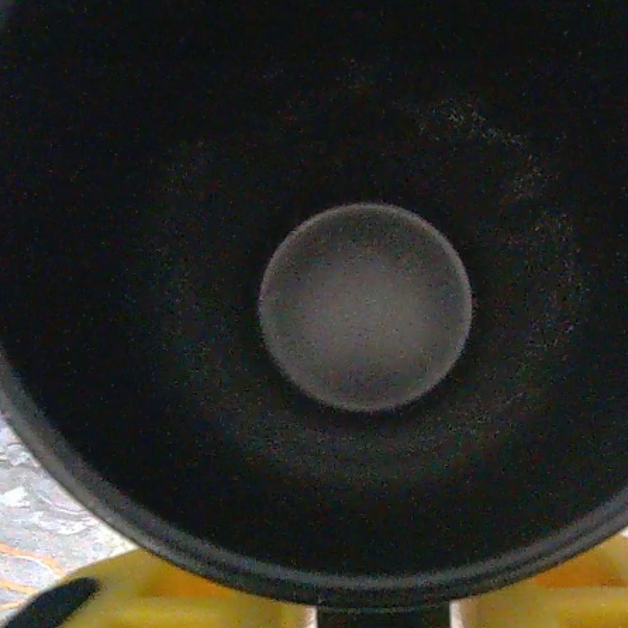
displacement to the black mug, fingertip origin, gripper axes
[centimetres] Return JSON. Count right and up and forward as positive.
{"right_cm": -0.3, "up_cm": 1.8, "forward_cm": 6.3}

